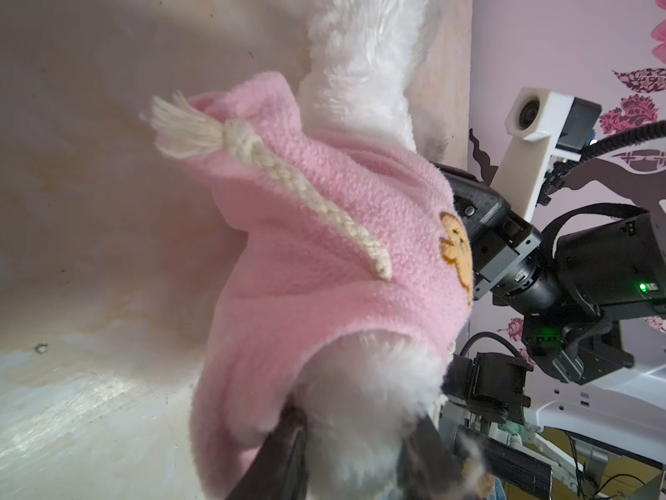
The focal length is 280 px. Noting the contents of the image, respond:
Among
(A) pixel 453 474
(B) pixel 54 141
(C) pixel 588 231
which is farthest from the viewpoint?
(C) pixel 588 231

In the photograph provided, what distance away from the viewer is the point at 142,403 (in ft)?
0.479

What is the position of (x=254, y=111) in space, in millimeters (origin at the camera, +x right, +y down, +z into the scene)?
(-20, -33, 71)

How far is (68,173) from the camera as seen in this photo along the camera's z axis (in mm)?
115

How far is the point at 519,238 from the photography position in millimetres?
179

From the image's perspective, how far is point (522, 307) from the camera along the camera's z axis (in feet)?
0.807

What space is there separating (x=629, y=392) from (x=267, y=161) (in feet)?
1.223

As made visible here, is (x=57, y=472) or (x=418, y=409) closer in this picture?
(x=418, y=409)

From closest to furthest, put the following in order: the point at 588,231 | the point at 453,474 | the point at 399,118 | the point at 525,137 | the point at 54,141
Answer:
1. the point at 453,474
2. the point at 54,141
3. the point at 399,118
4. the point at 525,137
5. the point at 588,231

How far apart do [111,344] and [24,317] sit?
0.101 feet

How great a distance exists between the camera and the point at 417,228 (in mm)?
90

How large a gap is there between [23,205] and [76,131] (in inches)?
1.23

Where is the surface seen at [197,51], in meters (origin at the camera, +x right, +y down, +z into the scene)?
(-0.069, -0.095, 0.144)

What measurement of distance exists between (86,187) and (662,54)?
2.597 ft

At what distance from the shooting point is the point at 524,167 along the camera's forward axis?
0.194 metres

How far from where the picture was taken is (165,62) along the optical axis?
5.28 inches

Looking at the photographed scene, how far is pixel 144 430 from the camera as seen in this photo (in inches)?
5.82

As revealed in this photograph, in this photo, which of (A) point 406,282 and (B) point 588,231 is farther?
(B) point 588,231

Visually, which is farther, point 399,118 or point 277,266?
point 399,118

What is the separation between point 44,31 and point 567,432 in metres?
0.579

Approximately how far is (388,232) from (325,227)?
0.020 meters

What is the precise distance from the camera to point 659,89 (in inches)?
17.29

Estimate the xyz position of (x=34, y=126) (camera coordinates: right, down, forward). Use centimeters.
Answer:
(-10.7, -4.1, 10.6)
